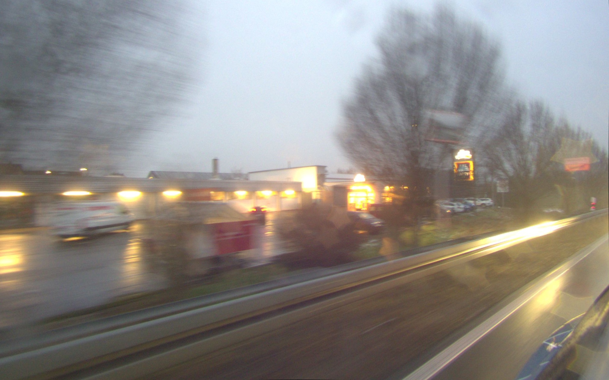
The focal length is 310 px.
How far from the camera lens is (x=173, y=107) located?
6187 millimetres

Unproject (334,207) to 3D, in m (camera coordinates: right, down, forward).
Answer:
(1.51, 0.91, 14.15)

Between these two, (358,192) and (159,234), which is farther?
(358,192)

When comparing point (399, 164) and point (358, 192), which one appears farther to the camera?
point (358, 192)

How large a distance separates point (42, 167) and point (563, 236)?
14.0 metres

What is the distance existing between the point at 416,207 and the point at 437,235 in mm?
12930

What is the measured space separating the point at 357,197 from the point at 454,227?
30.6m

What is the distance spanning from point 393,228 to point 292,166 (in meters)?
43.0

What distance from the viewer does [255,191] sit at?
47908 millimetres

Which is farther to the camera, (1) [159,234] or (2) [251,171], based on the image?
(2) [251,171]

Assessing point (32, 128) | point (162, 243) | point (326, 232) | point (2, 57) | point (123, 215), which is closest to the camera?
point (2, 57)

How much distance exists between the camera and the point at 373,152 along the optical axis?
11897mm

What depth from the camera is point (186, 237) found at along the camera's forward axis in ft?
30.3

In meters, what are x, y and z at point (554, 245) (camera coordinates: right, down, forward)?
(7.14, 1.61, 8.85)

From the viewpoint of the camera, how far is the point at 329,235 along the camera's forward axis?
1306 cm

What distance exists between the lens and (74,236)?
762 inches

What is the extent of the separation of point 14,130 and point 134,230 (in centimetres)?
417

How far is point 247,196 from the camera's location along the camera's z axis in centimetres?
4730

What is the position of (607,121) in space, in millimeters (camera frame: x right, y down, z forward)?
(13439, -2734, 13778)

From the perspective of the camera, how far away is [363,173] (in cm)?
1193

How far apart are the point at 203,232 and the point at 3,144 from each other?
5.72 m

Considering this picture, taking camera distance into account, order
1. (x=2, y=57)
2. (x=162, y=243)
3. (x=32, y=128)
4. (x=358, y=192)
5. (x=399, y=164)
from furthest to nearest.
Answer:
1. (x=358, y=192)
2. (x=399, y=164)
3. (x=162, y=243)
4. (x=32, y=128)
5. (x=2, y=57)

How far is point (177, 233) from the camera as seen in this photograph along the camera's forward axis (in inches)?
318
